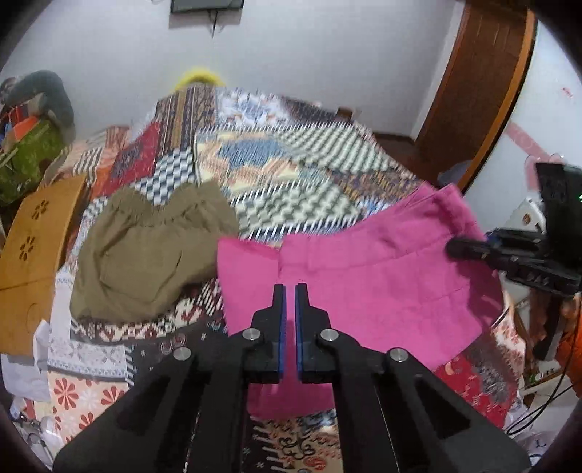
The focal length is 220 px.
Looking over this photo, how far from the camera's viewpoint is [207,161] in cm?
38.4

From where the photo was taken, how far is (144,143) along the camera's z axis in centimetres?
41.2

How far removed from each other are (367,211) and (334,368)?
30.1cm

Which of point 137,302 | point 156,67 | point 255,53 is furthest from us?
point 255,53

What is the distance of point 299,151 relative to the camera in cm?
44.8

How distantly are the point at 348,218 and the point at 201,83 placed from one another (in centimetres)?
131.2

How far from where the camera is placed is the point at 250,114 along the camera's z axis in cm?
53.1

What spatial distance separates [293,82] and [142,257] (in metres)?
1.504

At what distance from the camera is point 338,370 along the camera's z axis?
0.063 m

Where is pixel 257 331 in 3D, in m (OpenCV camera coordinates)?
(-0.013, 0.037, 0.080)

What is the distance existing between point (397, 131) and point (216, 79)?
1.817 metres

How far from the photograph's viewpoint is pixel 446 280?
16.6 cm

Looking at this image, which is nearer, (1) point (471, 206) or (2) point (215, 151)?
(2) point (215, 151)

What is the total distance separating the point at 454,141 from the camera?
1513mm

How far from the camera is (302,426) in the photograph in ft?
0.455

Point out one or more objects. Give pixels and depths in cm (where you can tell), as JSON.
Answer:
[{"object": "wooden board", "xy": [33, 255]}, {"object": "patchwork bed", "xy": [276, 160], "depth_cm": 38.1}, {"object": "pink pants", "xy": [382, 284]}, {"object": "door", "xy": [480, 91]}]

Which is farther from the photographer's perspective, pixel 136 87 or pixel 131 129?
pixel 136 87

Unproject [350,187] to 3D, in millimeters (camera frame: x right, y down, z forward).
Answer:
(105, -84, 384)
